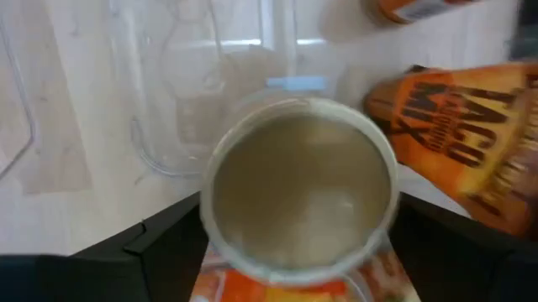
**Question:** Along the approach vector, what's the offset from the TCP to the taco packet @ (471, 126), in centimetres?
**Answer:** around 1.5 centimetres

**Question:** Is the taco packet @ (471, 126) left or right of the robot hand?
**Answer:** right

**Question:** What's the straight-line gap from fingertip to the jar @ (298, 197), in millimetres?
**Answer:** around 22 millimetres

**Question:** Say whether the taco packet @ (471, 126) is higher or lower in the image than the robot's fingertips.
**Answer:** higher

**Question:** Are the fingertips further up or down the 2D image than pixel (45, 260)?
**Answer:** up

